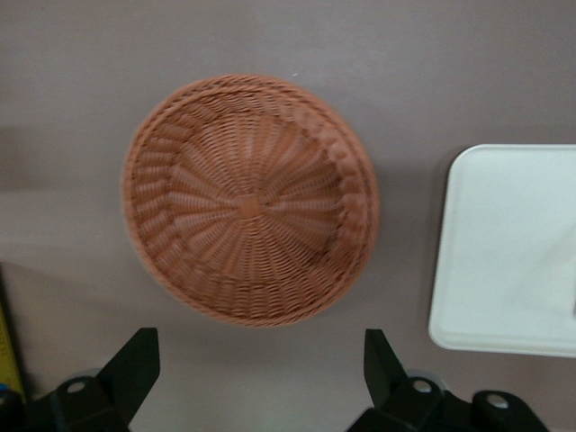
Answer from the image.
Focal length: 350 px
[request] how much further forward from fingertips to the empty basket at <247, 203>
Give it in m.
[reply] 0.278
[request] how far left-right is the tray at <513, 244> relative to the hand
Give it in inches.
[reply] 11.1 right
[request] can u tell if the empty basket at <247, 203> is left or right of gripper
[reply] left
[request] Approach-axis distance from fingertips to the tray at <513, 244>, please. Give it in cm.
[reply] 25.2
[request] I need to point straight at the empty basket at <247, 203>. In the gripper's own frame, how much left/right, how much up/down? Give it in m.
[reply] 0.039 left and 0.028 up
